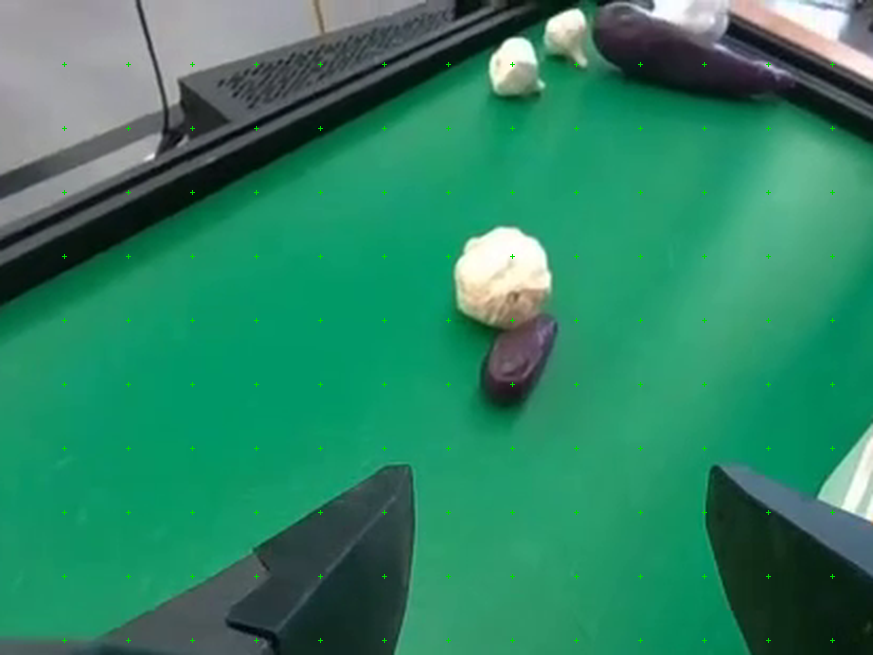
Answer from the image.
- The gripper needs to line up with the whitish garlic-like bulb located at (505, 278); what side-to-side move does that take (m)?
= 0.008 to the left
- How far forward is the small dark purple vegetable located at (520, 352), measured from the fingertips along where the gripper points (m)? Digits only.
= 0.193
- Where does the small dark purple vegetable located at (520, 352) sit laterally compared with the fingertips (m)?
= 0.002 to the left
